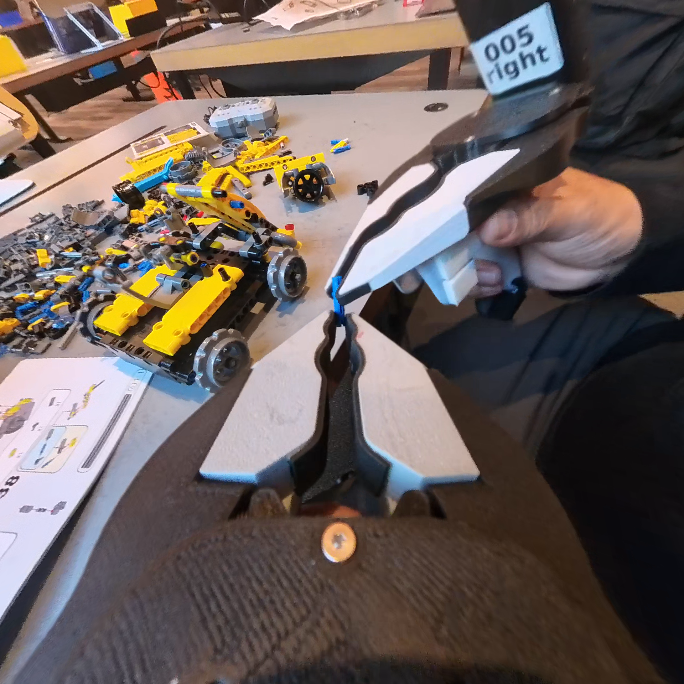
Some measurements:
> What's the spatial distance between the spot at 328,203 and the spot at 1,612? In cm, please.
35.1 cm
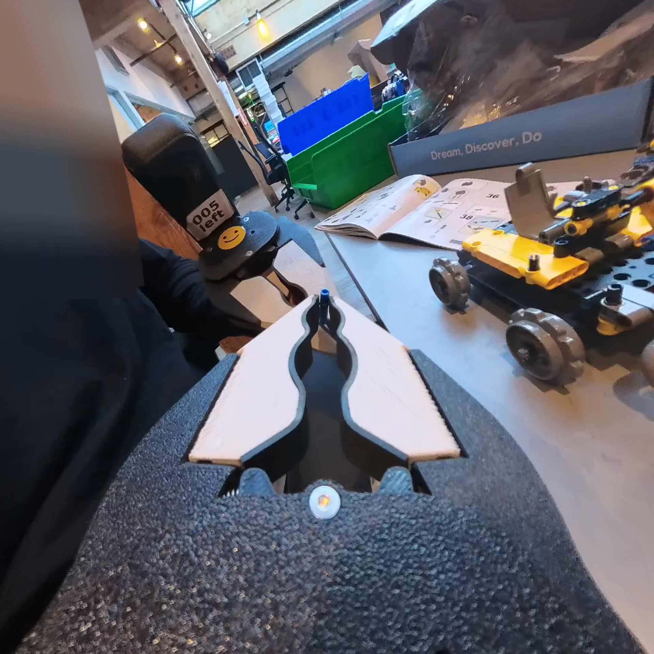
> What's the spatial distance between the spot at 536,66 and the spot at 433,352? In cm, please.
39.7 cm
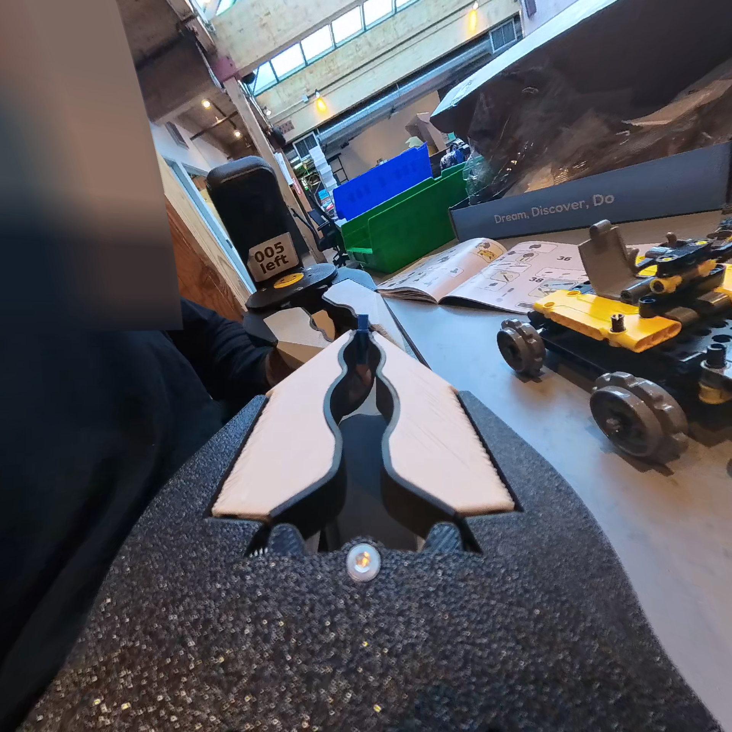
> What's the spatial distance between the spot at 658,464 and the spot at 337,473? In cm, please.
14.6 cm
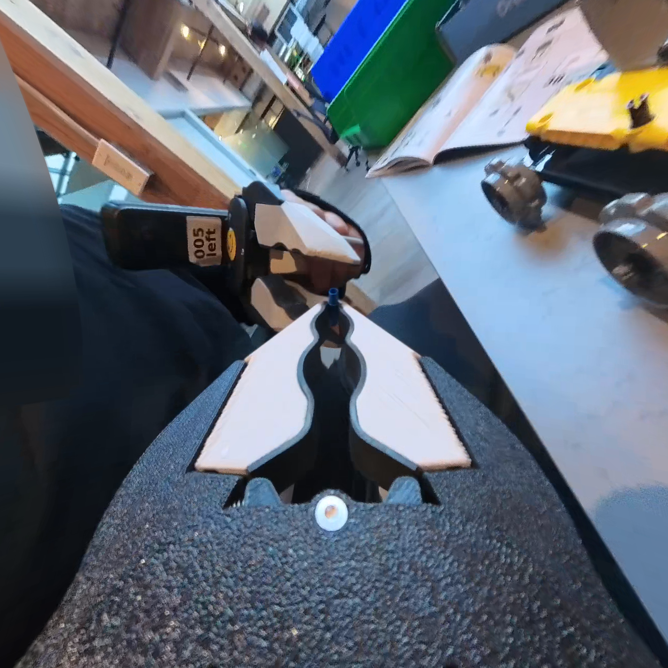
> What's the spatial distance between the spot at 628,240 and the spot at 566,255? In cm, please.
4.7 cm
